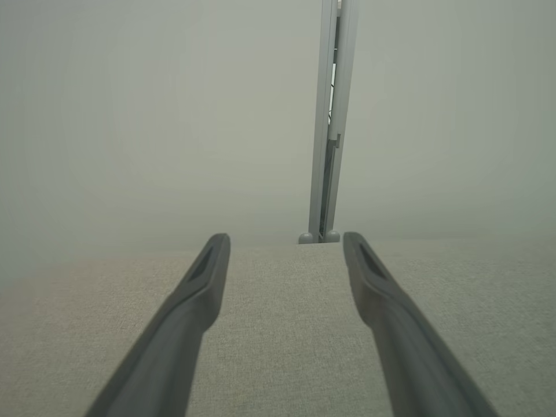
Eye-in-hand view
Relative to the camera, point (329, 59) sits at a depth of 63.3 cm.
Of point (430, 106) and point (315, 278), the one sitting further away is point (430, 106).
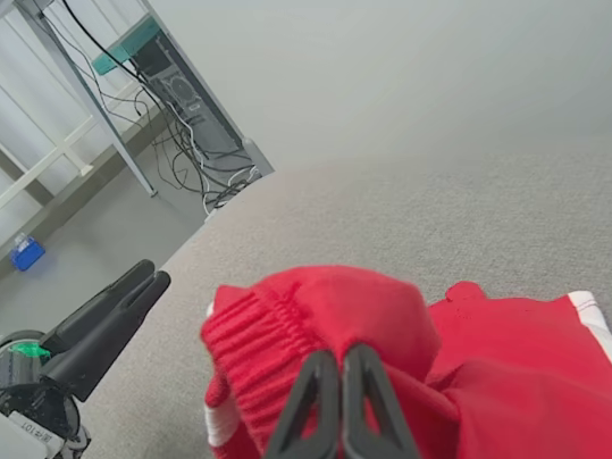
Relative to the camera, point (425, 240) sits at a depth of 43.4 cm.
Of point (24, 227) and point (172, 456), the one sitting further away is point (24, 227).
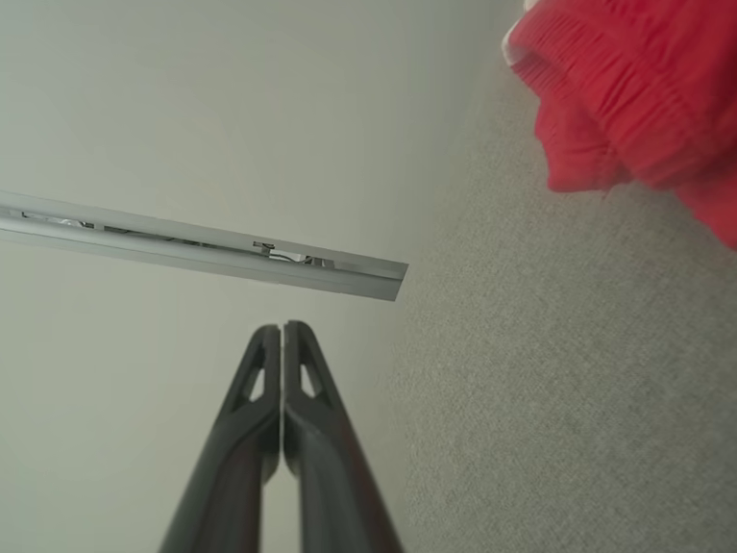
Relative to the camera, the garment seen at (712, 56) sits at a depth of 12.8 cm.
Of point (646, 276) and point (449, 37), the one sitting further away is point (449, 37).
